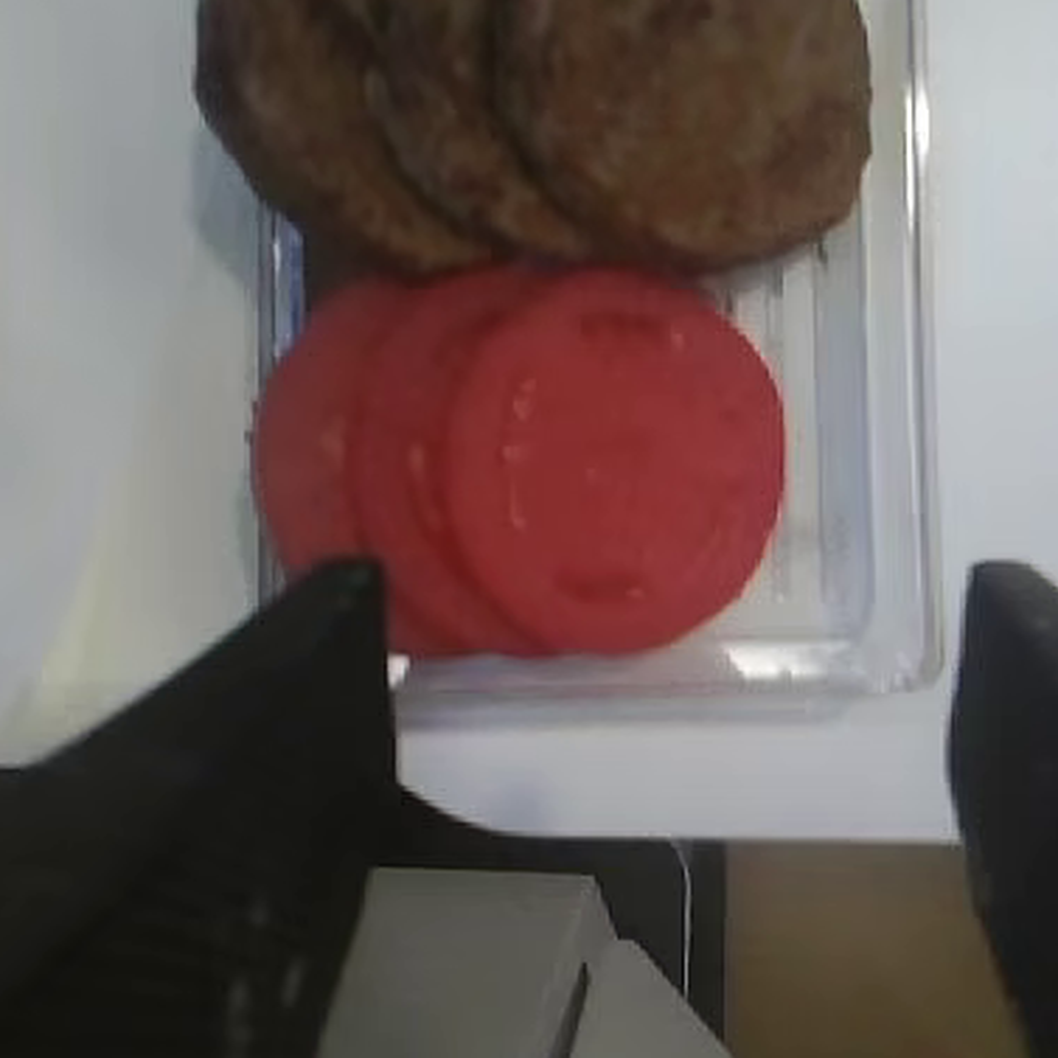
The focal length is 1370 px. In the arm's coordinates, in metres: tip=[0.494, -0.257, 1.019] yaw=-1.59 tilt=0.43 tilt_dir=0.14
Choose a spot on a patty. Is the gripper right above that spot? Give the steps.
Patty: at (686, 57)
Where the gripper would land: (725, 532)
Gap right in the image: about -0.008 m
Gap up in the image: about 0.099 m
Image right, in the arm's axes = (cos(yaw), sin(yaw)) = (cos(-1.59), sin(-1.59)) = (-0.019, -1.000)
Image up, in the arm's axes = (-sin(yaw), cos(yaw)) = (1.000, -0.019)
Move = gap right * image right + gap up * image up = -0.008 * (-0.019, -1.000) + 0.099 * (1.000, -0.019) = (0.099, 0.006) m
Goal = tip + move = (0.494, -0.257) + (0.099, 0.006) = (0.593, -0.251) m
Distance to move = sqrt(0.099^2 + 0.006^2) = 0.099 m
Lined up (within 0.02 m)? 0.099 >= 0.02, so no
